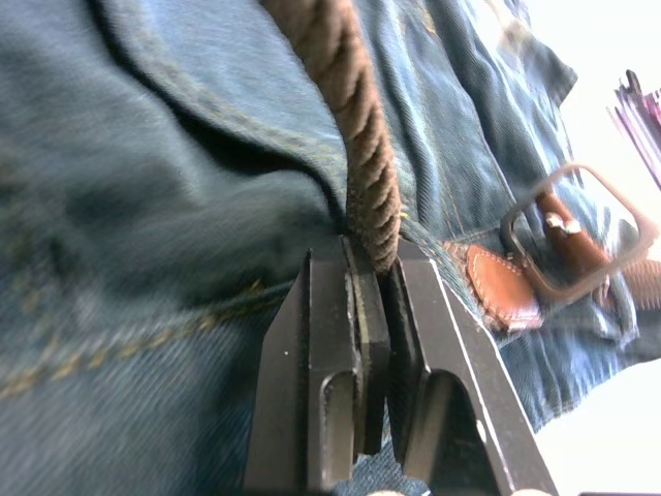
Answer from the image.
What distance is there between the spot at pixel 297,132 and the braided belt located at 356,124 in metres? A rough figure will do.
The distance separating the spot at pixel 297,132 and the braided belt located at 356,124 is roughly 0.06 m.
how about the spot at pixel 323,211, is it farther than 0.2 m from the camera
no
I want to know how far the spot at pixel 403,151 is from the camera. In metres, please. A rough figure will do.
In camera coordinates, the spot at pixel 403,151 has a depth of 0.16 m.
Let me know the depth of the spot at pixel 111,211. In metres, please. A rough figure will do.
The spot at pixel 111,211 sits 0.08 m from the camera.
